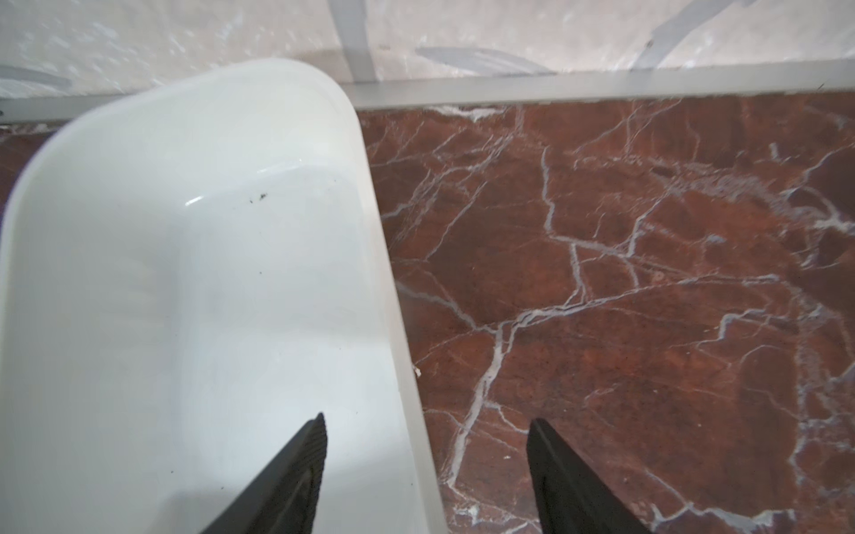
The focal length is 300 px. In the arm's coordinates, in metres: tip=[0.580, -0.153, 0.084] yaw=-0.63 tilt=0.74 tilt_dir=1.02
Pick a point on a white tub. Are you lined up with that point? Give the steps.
White tub: at (200, 310)
Spot straight below the gripper: (435, 400)
Offset right in the image ≈ -0.144 m
Offset up in the image ≈ 0.047 m
Image right, in the arm's axes = (cos(yaw), sin(yaw)) = (cos(-0.63), sin(-0.63)) = (0.808, -0.589)
Image up, in the arm's axes = (-sin(yaw), cos(yaw)) = (0.589, 0.808)
Move = offset right × image right + offset up × image up = -0.144 × (0.808, -0.589) + 0.047 × (0.589, 0.808) = (-0.089, 0.123) m
Target = tip + move = (0.580, -0.153) + (-0.089, 0.123) = (0.491, -0.030) m
Distance to move = √((-0.089)² + 0.123²) = 0.152 m
Lined up (within 0.02 m)? 0.152 ≥ 0.02, so no
